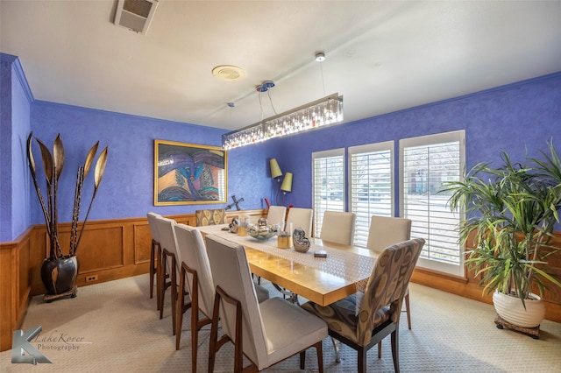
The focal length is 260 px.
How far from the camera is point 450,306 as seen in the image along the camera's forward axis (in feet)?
9.25

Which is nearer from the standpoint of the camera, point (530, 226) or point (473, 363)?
point (473, 363)

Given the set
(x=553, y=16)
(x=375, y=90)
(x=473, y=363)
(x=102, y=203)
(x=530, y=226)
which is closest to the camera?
(x=553, y=16)

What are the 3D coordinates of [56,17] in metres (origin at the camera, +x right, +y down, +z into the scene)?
(-1.42, -1.07, 1.65)

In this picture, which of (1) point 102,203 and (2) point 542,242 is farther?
(1) point 102,203

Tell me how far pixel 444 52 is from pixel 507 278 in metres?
2.04

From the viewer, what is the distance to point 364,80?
2596 millimetres

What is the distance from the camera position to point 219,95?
2984 millimetres

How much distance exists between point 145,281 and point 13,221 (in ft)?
5.70

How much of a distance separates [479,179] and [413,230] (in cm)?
97

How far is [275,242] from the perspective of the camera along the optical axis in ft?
8.49

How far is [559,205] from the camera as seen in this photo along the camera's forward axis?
7.41 feet

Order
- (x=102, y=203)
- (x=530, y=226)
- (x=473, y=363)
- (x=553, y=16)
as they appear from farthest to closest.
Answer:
(x=102, y=203) > (x=530, y=226) > (x=473, y=363) > (x=553, y=16)

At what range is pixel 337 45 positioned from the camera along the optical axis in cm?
194

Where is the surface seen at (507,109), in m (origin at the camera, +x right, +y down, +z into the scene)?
(2.40, -0.82, 2.76)

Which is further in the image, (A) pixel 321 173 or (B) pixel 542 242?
(A) pixel 321 173

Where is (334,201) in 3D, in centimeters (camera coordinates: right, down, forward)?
(92, 26, 446)

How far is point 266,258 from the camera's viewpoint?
2.01 m

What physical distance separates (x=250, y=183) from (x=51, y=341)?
11.5 feet

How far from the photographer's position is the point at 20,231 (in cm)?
256

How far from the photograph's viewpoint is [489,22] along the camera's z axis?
1688mm

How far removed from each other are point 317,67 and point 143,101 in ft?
7.16

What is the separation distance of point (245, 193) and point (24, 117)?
10.5ft
